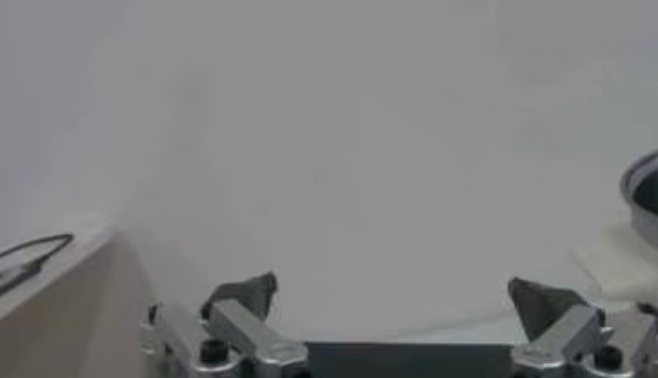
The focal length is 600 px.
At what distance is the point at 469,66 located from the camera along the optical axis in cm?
64.5

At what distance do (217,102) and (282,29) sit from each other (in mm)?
112

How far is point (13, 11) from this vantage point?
0.694 metres

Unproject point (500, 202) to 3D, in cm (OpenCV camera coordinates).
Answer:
(19.7, 1.5, 67.6)

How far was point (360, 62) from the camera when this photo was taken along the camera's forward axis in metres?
0.658

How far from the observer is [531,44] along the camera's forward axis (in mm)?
632

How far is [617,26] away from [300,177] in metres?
0.390

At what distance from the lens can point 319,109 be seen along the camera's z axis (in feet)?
2.218

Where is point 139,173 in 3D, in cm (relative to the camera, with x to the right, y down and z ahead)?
(-22.1, -2.0, 72.0)

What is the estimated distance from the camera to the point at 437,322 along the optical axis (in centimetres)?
71.7

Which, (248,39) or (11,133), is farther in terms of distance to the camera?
(11,133)

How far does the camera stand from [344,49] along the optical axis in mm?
657

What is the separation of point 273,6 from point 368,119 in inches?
6.43

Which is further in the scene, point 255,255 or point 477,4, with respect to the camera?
point 255,255

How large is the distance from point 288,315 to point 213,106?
0.264 metres

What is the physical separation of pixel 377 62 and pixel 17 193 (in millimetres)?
459

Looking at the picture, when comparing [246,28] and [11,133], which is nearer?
[246,28]

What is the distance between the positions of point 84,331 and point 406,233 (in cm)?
41.9

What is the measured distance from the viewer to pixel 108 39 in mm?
687

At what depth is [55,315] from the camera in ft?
2.550

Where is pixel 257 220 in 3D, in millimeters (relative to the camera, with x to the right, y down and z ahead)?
(-82, 36, 716)
